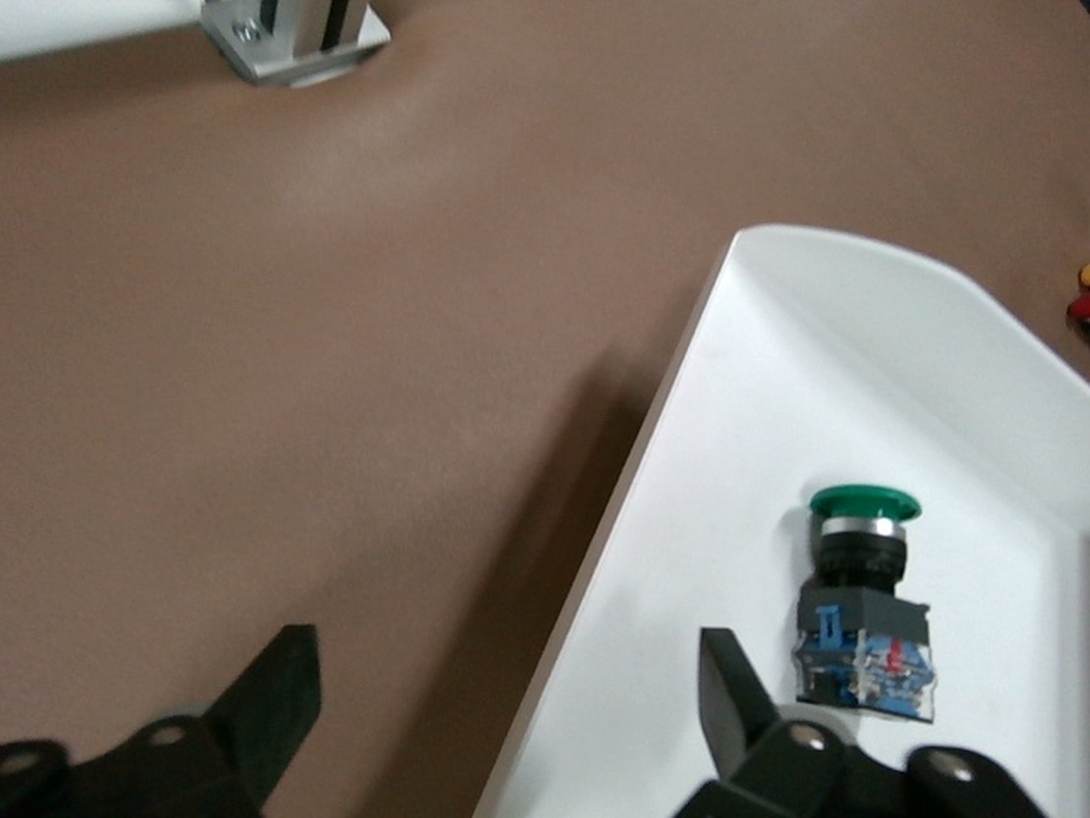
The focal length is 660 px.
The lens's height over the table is twenty-six centimetres.
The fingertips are ten centimetres off the table.
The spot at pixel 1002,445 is ten centimetres above the table.
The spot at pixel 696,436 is eight centimetres above the table.
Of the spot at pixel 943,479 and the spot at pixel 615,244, the spot at pixel 615,244 is lower.
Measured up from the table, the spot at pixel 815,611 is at nine centimetres.
